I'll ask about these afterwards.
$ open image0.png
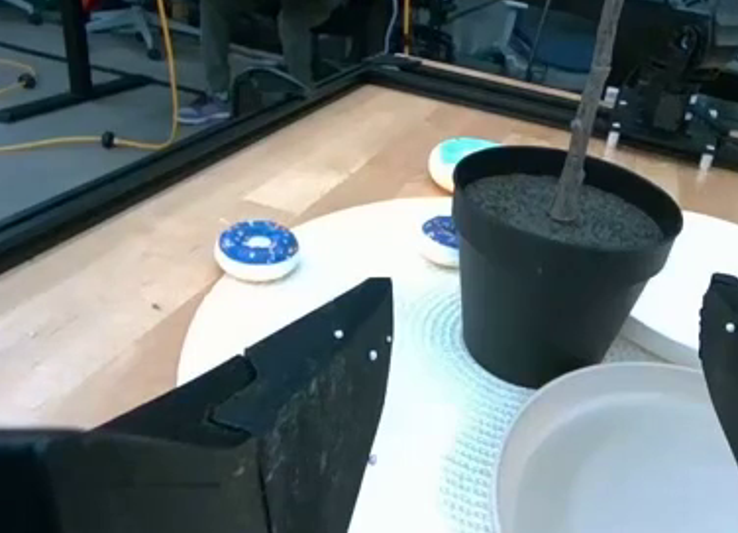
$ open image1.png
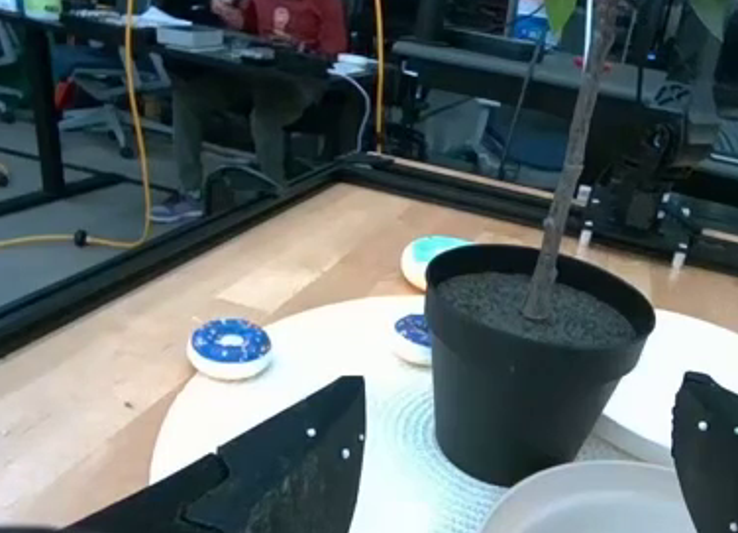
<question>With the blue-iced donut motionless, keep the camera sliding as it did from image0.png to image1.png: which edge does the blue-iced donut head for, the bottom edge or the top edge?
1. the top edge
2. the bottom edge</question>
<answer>2</answer>
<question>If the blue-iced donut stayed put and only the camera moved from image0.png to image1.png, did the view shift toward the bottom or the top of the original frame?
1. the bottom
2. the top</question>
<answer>2</answer>
